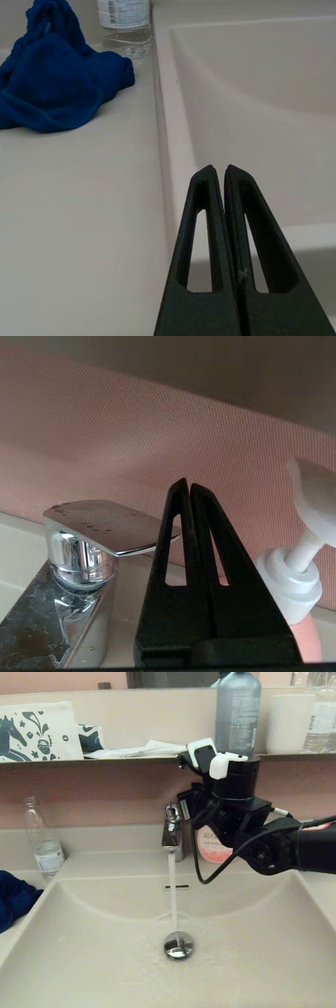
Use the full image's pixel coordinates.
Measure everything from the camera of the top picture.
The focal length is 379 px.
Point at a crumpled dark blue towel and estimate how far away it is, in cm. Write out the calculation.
Position in the image: (50, 77)
Opposite edges: (11, 52), (88, 122)
Span in the image = sqrt((88 - 11)^2 + (122 - 52)^2) = 104 px
True span ≈ 9.3 cm
Distance = focal length * true span / span in the image = 379 * 9.3 / 104 = 33.9 cm
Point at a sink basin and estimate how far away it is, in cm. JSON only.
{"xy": [308, 98], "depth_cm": 46.4}
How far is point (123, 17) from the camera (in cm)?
45.6
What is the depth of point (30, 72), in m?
0.338
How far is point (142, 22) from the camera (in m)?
0.466
